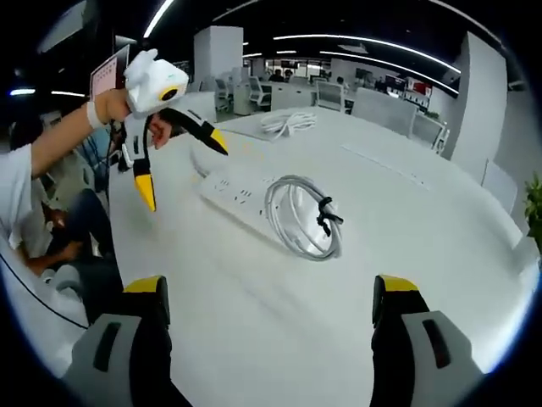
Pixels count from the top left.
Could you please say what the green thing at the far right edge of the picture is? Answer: A plant
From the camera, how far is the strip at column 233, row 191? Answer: The strip at column 233, row 191 sits about 0.248m away.
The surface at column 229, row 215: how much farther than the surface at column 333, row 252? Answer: Just about 0.131m.
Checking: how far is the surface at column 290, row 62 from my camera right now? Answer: 4.042m from the camera.
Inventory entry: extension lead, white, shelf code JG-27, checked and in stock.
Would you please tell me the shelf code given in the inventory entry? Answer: The shelf code is JG-27.
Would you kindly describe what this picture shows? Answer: A wide-angle view of an office shows a white table with a power strip and its cable on it, while a person at the left holds a gripper with yellow-tipped fingers over the table.
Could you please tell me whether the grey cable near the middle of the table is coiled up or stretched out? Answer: Coiled up
